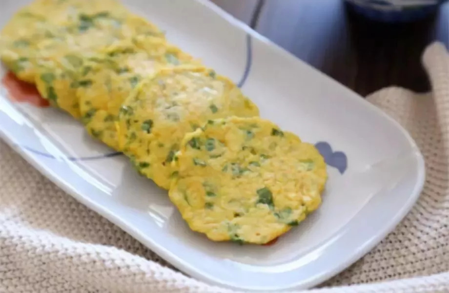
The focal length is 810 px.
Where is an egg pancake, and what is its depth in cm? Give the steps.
Position in the image: (246, 180)
Opposite edges: (173, 180), (325, 180)
Size in the image = 325 - 173 = 152 px
Physical size ≈ 7.7 cm
Distance from the camera = focal length × physical size / size in the image = 810 × 7.7 / 152 = 41.0 cm
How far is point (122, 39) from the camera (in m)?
0.458
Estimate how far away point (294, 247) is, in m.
0.406
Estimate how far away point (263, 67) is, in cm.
46.6
